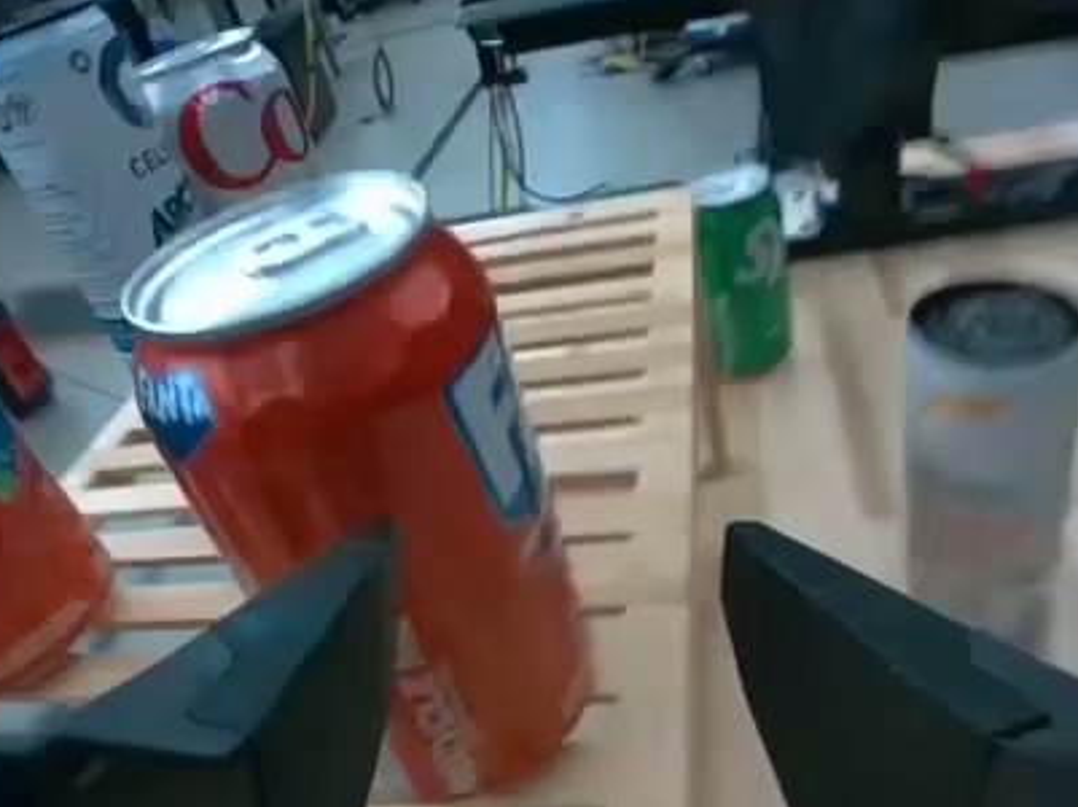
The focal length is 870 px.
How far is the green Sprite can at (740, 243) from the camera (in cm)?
53.9
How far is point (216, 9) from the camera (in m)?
4.212
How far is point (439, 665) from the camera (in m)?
0.162
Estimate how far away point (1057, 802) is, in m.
0.053
